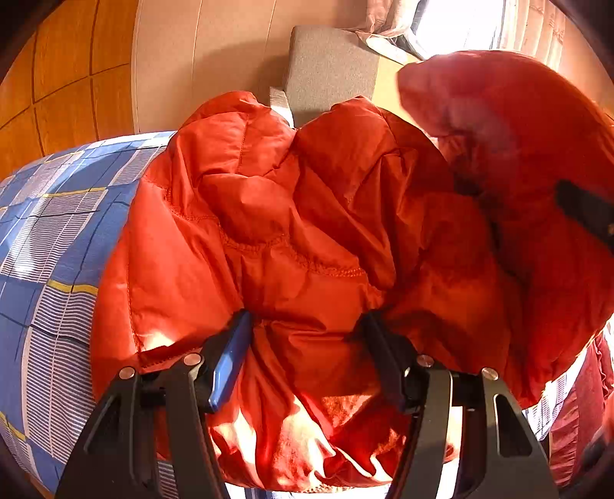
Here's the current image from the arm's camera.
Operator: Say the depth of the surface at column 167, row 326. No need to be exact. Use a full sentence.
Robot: Seen from the camera, the surface at column 167, row 326 lies at a depth of 4 in.
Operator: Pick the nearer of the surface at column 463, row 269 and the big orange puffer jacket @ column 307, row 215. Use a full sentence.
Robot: Comparing the surface at column 463, row 269 and the big orange puffer jacket @ column 307, row 215, the smaller distance from the camera belongs to the surface at column 463, row 269.
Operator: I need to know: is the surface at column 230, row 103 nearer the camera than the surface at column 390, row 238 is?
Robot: No
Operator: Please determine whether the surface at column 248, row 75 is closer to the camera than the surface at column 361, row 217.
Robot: No
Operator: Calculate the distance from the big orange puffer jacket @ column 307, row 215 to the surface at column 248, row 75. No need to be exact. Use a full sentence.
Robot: The Euclidean distance from the big orange puffer jacket @ column 307, row 215 to the surface at column 248, row 75 measures 50 in.
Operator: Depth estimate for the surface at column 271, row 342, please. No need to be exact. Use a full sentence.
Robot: By my estimate, the surface at column 271, row 342 is 4 in from the camera.
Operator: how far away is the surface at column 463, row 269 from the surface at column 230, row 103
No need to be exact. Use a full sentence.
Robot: The Euclidean distance from the surface at column 230, row 103 to the surface at column 463, row 269 measures 8 in.
